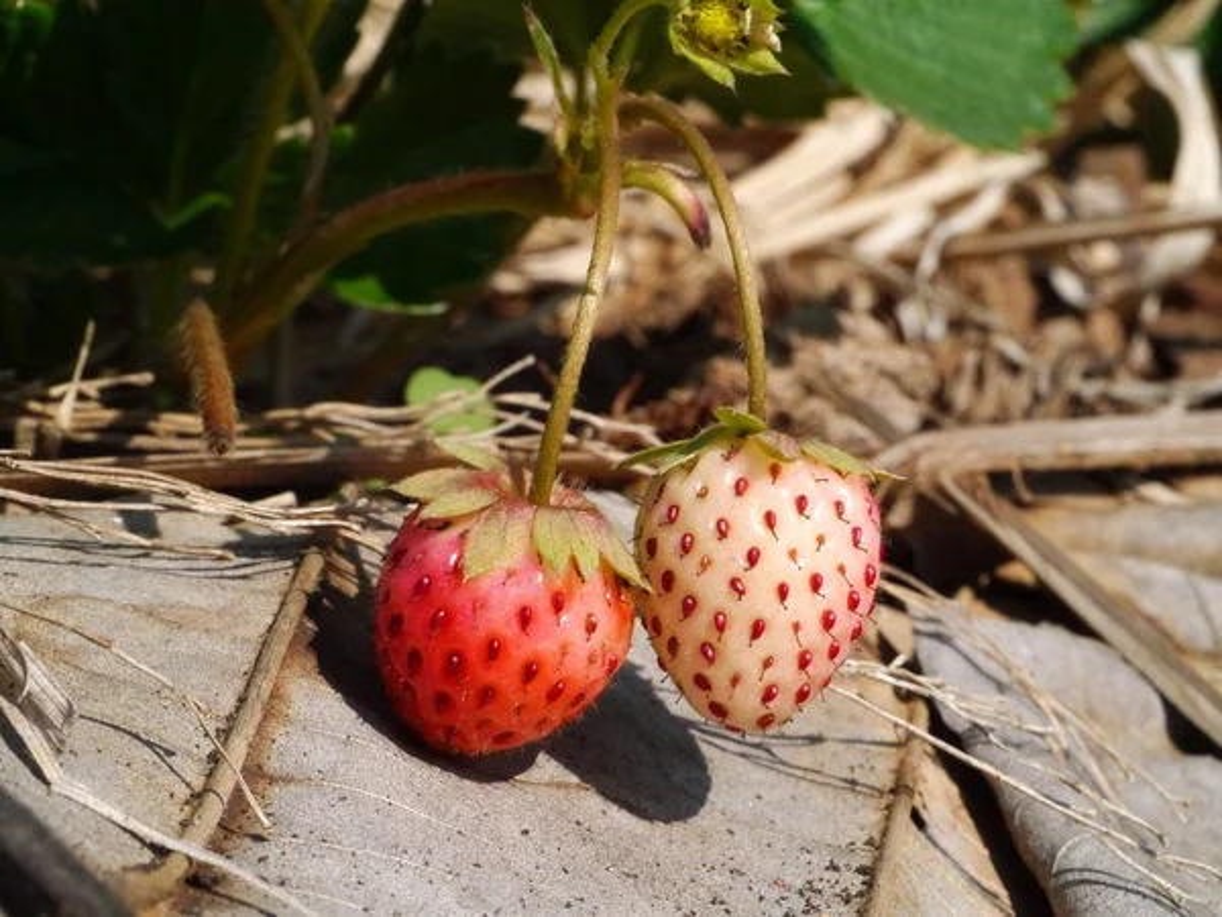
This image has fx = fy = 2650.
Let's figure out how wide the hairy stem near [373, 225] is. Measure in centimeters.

0.4 centimetres

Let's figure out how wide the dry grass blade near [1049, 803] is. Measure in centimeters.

0.1 centimetres

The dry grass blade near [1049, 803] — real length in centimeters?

4.4 centimetres

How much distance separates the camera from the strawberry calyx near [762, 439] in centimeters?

25.0 centimetres

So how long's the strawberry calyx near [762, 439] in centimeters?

2.6 centimetres

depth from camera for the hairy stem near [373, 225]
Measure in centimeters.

28.4 centimetres

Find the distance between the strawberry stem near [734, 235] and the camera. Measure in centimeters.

25.3 centimetres

